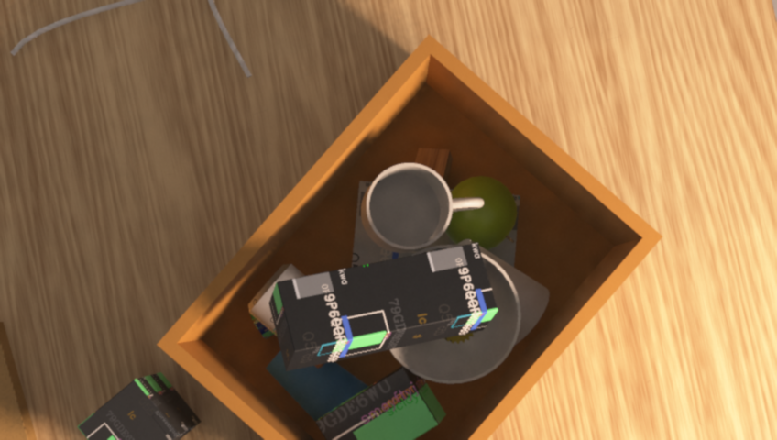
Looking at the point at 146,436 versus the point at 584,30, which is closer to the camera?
the point at 146,436

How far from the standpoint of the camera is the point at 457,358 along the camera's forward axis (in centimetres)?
178.9

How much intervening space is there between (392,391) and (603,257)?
31.2 cm

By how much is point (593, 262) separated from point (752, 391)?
0.730ft

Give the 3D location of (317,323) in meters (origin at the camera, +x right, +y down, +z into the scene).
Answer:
(-0.067, 0.097, 1.657)

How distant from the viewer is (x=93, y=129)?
193.5cm

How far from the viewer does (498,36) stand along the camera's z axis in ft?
6.37

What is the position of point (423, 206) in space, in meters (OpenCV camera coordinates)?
(0.037, -0.014, 1.843)

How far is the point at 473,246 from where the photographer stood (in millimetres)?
1714

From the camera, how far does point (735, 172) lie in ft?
6.34

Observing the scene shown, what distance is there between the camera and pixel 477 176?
1.86 metres

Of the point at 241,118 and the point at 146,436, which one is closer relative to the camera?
the point at 146,436

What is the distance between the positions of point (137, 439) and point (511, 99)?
55.7 cm

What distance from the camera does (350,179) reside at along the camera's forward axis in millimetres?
1929

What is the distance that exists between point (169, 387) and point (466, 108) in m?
0.44

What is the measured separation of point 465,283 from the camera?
1.70 m

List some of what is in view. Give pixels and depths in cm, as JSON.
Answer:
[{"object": "mug", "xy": [410, 207], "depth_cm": 184.2}]
